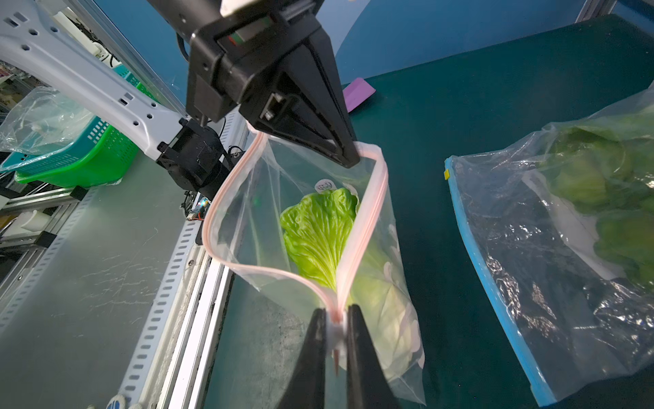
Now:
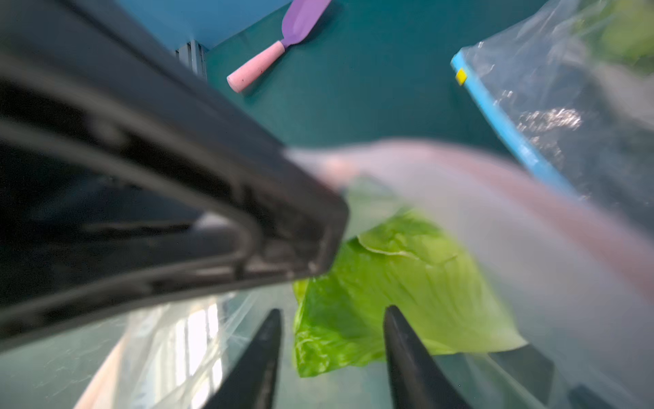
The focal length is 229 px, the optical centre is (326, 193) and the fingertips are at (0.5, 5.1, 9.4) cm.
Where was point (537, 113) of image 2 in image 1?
[484, 217]
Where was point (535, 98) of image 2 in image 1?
[489, 206]
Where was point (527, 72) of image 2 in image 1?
[488, 187]
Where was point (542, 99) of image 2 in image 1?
[491, 208]
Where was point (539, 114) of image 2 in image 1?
[485, 219]
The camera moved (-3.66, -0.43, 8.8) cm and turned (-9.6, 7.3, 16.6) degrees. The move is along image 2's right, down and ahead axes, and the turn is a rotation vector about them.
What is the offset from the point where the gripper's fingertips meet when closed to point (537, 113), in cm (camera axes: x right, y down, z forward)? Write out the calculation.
Match in image 1: (484, 217)
Lens distortion: small
Corrected for the turn = (484, 217) rotated by (9.6, -7.3, -16.6) degrees = (441, 139)
Shift in x = 441 - 537 = -96 px
Pixels from centre = 441 - 326 = 115 px
Depth = (focal length * move right - pixels from centre * move ahead) / shift = (229 * (-3.66) - 115 * 8.8) / (-96) = (-838.14 - 1012) / (-96) = -1850.14 / (-96) = 19.3 cm
Right of the camera ~ 17.8 cm
Down from the camera ~ -6.2 cm
From the fingertips = (right, down, depth) - fingertips = (17.8, -6.2, 19.3) - (0.5, 5.1, 9.4) = (17.3, -11.3, 9.9) cm
Between the fingers? no
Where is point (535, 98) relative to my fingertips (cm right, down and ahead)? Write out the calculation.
Match in image 1: (489, 206)
Lens distortion: small
Corrected for the turn = (489, 206) rotated by (9.6, -7.3, -16.6) degrees = (443, 128)
Shift in x = 443 - 535 = -92 px
Pixels from centre = 443 - 326 = 117 px
Depth = (focal length * move right - pixels from centre * move ahead) / shift = (229 * (-3.66) - 117 * 8.8) / (-92) = (-838.14 - 1029.6) / (-92) = -1867.74 / (-92) = 20.3 cm
Right of the camera ~ 18.6 cm
Down from the camera ~ -7.8 cm
From the fingertips = (right, down, depth) - fingertips = (18.6, -7.8, 20.3) - (0.5, 5.1, 9.4) = (18.1, -12.9, 10.9) cm
Between the fingers? no
